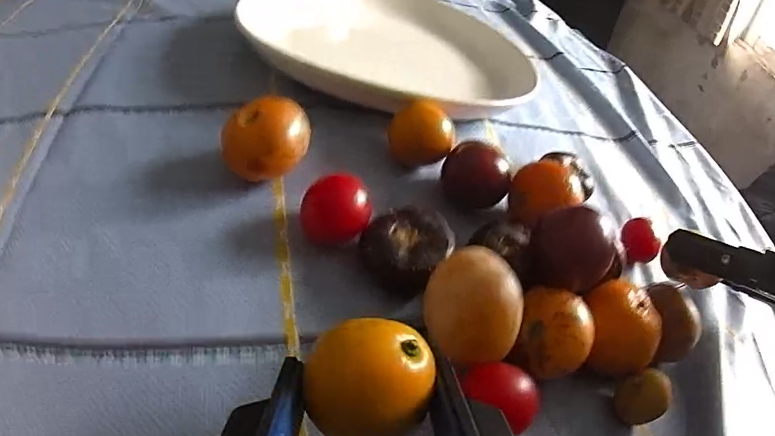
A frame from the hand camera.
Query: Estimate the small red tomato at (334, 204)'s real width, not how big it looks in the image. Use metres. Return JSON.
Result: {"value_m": 0.032}
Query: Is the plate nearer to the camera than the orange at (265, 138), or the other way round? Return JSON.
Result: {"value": "orange"}
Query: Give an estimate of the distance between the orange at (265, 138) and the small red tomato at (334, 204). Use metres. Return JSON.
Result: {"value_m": 0.048}
